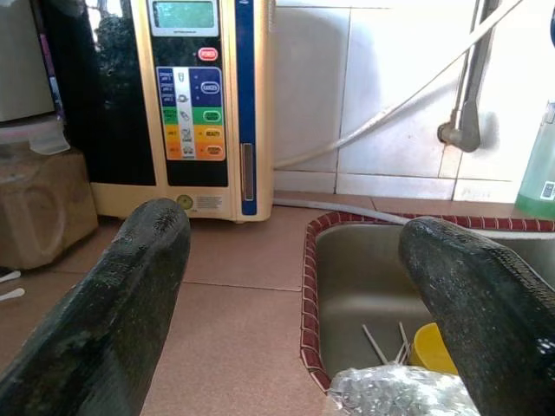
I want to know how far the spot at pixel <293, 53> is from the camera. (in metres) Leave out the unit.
0.504
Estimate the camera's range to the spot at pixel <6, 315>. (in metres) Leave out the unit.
0.296
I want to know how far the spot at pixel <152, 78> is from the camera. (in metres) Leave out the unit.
0.363
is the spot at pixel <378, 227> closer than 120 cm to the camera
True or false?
True.
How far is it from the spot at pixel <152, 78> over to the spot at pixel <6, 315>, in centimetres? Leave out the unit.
25.6
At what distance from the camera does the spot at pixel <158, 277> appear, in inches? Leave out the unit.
2.9
